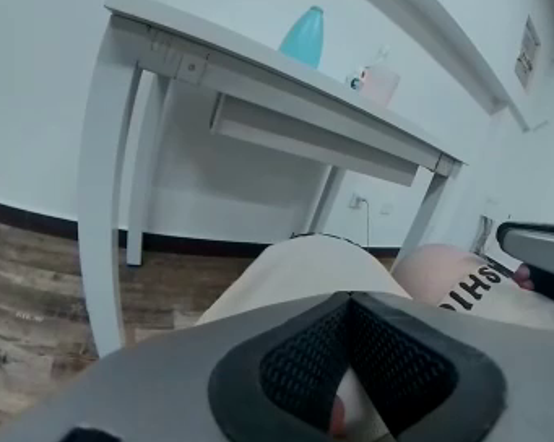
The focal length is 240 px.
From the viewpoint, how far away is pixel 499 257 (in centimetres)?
169.9

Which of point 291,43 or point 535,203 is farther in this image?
point 535,203

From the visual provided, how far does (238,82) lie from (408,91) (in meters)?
1.133

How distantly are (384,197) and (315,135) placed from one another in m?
1.007

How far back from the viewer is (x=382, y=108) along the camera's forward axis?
347mm

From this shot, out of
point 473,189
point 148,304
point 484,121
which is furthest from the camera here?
point 473,189

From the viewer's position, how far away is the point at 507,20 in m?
0.772

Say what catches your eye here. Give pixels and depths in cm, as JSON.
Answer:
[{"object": "teal container", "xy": [302, 38], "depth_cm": 34.9}, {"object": "cup", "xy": [377, 86], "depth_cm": 43.9}]

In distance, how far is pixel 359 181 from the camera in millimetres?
1167

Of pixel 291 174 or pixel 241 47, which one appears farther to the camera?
pixel 291 174

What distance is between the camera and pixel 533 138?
136.3 centimetres

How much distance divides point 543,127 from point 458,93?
1.269m

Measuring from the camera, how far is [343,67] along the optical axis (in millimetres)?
891

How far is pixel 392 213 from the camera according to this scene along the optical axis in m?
1.364

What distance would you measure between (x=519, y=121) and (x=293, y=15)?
7.006 feet

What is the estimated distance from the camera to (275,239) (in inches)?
46.64

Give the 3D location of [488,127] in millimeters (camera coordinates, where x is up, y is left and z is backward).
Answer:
(695, -1624, -1351)

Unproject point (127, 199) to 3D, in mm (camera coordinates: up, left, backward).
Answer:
(62, 542, -881)
